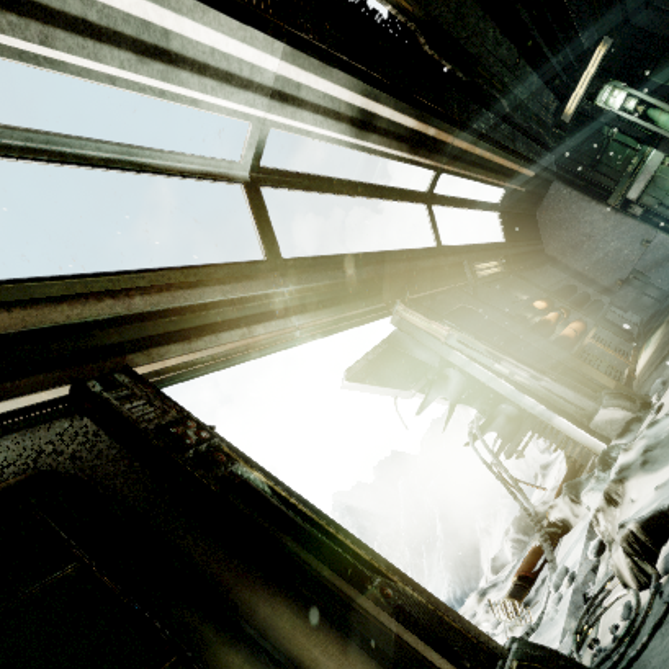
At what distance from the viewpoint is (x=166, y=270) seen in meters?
3.39

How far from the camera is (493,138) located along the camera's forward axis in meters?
8.20

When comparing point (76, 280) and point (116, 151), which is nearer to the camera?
point (76, 280)

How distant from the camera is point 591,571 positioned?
3046mm

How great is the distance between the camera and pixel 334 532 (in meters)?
2.24

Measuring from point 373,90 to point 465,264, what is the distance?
347cm

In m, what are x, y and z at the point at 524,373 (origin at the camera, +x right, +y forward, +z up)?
(1.92, 5.13, -0.40)

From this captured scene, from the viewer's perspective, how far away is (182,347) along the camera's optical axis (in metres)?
3.33

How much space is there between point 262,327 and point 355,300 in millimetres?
1410

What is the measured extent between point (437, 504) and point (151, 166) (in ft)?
59.2

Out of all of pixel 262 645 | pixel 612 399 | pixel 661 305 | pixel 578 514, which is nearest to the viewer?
pixel 262 645

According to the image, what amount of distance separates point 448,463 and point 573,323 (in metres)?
13.0

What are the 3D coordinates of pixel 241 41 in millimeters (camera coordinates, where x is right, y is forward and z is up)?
(-559, 3634, 1800)

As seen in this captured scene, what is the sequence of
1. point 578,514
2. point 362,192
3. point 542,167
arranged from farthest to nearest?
point 542,167
point 362,192
point 578,514

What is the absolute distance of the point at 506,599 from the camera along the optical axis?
16.0 ft

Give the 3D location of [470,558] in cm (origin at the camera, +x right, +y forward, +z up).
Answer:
(472, 1697, -779)

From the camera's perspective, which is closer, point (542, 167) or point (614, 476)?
point (614, 476)

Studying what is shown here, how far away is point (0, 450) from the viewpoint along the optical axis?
2.29m

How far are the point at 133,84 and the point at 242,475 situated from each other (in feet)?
7.35

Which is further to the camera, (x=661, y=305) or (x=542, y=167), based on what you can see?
(x=542, y=167)

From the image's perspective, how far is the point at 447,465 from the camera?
814 inches

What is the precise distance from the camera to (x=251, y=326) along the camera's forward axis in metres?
3.86

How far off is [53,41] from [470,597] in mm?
7443
